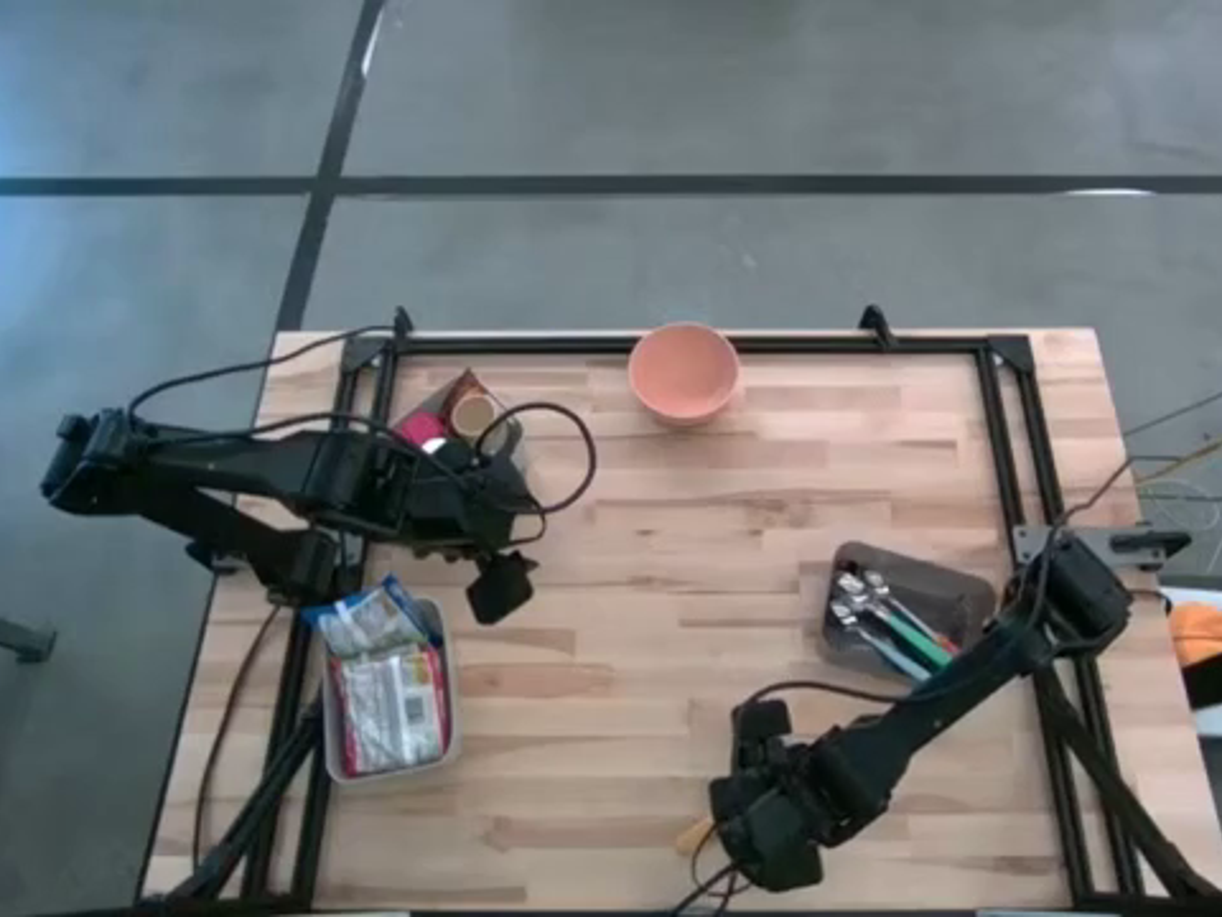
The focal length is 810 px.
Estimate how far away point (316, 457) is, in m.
0.639
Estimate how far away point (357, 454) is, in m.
0.644
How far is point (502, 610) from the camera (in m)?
0.754
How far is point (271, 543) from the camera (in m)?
0.872
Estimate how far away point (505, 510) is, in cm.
68.6
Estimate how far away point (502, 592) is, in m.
0.750
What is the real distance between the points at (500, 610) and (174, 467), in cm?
29.3
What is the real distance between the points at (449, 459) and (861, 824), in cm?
50.8
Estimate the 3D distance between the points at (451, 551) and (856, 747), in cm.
40.0
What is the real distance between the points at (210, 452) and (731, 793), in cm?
56.8
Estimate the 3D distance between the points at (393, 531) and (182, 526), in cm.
27.9
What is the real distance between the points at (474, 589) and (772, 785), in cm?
34.9
